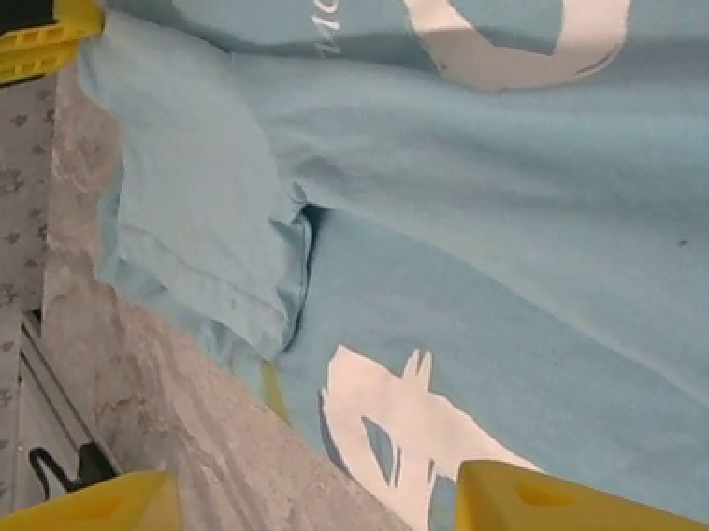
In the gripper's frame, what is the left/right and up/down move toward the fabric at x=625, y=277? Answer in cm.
right by 8.6, then down by 2.6
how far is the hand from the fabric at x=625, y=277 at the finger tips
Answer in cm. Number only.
13.7
